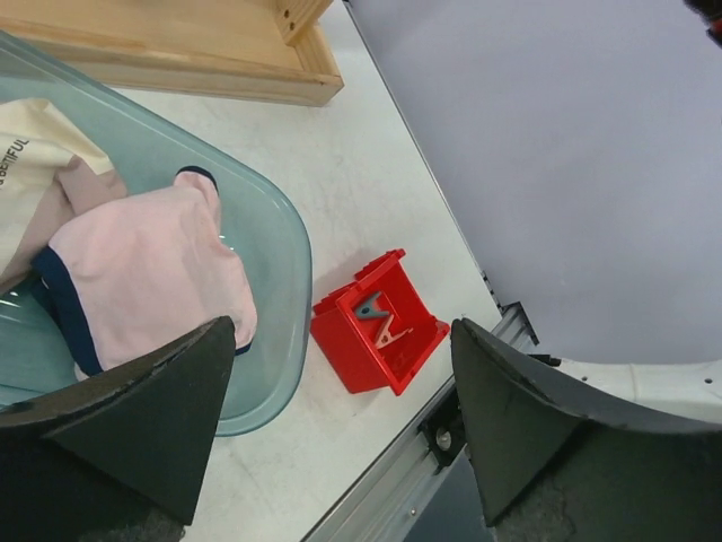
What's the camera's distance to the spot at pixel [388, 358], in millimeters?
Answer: 544 mm
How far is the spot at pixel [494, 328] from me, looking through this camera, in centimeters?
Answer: 79.5 cm
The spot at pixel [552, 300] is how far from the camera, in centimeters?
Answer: 82.9 cm
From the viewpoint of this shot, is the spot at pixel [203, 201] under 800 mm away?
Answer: yes
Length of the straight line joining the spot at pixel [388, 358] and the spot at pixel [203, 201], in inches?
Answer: 11.3 in
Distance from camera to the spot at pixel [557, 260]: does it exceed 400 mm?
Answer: yes
